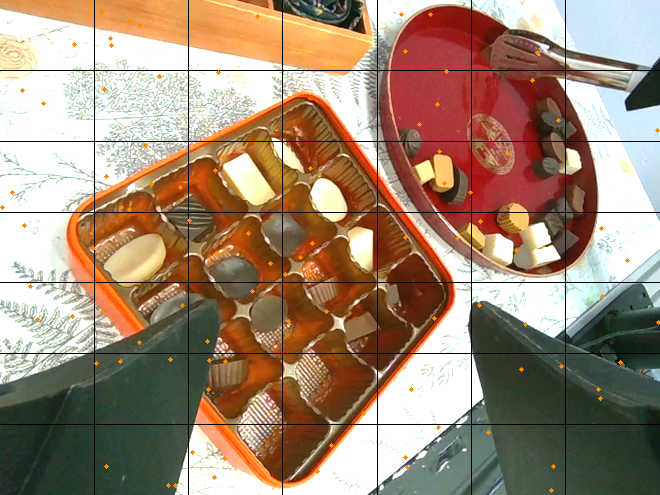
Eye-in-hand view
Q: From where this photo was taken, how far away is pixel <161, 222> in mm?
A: 253 millimeters.
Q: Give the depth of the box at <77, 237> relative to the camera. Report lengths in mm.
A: 213 millimeters.
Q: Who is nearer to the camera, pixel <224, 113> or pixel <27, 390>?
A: Pixel <27, 390>.
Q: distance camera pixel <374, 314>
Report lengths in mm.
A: 313 millimeters.
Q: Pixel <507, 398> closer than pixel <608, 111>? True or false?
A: True.
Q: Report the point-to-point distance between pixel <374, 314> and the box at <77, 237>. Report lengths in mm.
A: 188 millimeters.
